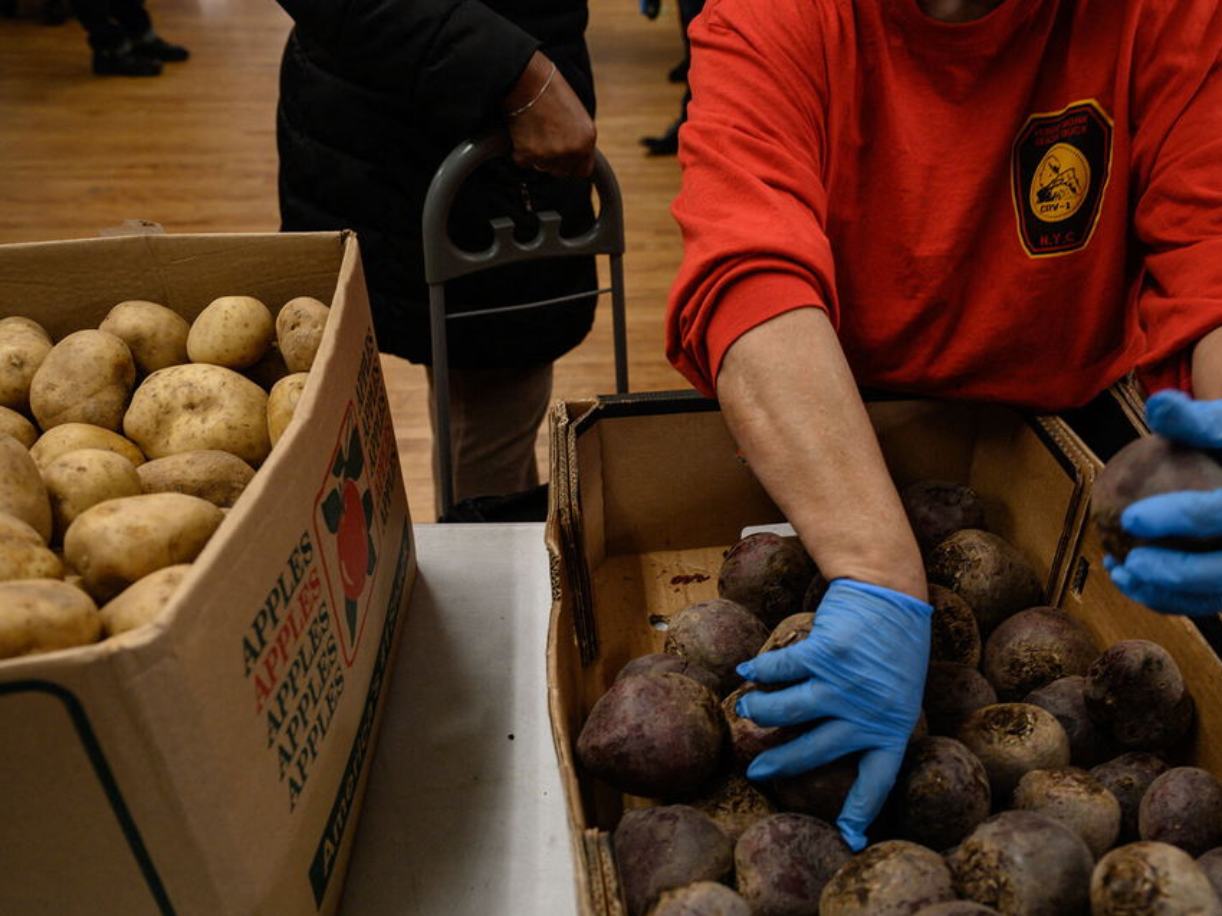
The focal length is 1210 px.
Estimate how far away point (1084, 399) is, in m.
0.969
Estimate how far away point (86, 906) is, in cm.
56.8
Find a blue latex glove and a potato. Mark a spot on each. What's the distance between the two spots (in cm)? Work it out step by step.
Blue latex glove: pixel (847, 692), depth ~ 68.0 cm
Potato: pixel (138, 538), depth ~ 63.3 cm
Offset across the image ~ 38.3 cm
Depth offset = 68.0 - 63.3 = 4.7 cm
Straight-line distance = sqrt(offset across the image**2 + depth offset**2) = sqrt(38.3**2 + 4.7**2) = 38.6 cm
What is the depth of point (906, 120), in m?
0.865
